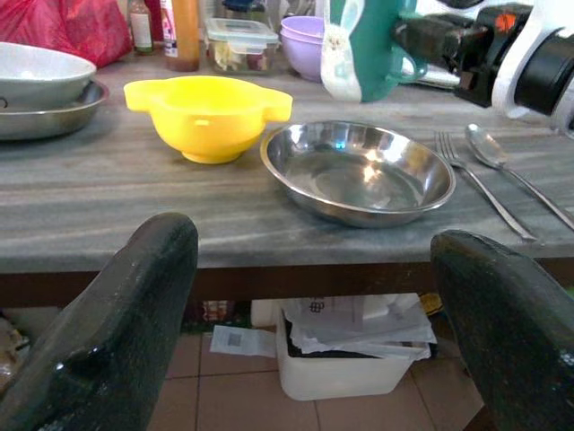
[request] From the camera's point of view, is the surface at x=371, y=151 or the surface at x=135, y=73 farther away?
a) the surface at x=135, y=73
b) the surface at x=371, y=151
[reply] a
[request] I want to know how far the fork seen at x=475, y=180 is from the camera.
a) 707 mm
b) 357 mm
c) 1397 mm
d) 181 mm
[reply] b
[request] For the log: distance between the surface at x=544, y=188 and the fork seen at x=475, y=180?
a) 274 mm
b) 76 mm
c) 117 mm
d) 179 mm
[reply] b
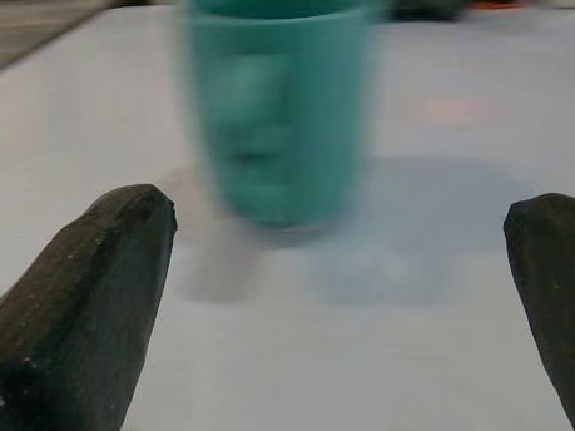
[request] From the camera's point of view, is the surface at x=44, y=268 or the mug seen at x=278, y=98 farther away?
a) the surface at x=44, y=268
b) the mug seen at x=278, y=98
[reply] b
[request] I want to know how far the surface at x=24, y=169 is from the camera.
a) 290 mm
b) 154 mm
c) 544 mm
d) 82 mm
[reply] a
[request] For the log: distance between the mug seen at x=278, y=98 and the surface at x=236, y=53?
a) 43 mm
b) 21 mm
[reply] b
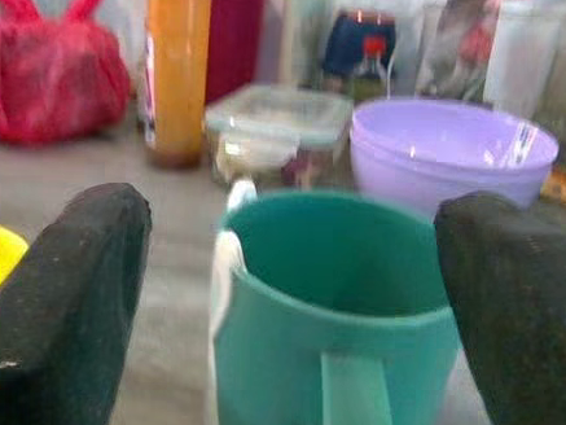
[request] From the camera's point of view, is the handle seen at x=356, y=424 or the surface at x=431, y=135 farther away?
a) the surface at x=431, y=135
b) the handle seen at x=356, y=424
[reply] a
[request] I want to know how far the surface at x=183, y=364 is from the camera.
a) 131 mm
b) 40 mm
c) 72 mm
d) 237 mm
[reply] d
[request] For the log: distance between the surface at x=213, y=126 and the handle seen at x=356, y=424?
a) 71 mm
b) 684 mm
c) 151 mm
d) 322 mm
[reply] d
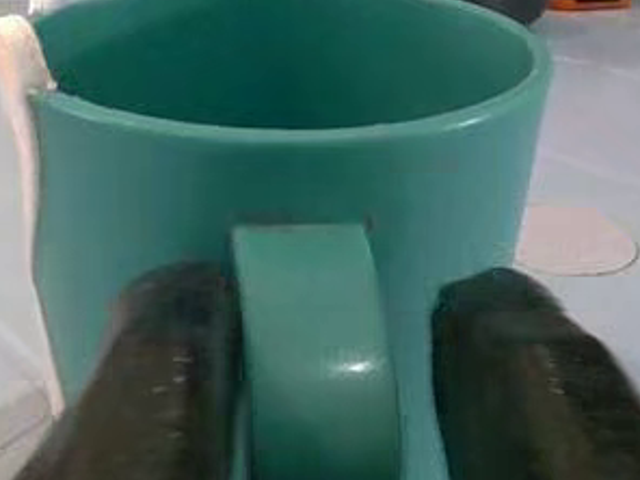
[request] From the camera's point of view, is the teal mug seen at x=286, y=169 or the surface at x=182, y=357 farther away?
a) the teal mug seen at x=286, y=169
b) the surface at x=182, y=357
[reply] a
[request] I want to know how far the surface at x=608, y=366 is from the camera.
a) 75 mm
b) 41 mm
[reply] a
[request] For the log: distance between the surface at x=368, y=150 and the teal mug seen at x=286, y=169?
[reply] 10 mm.
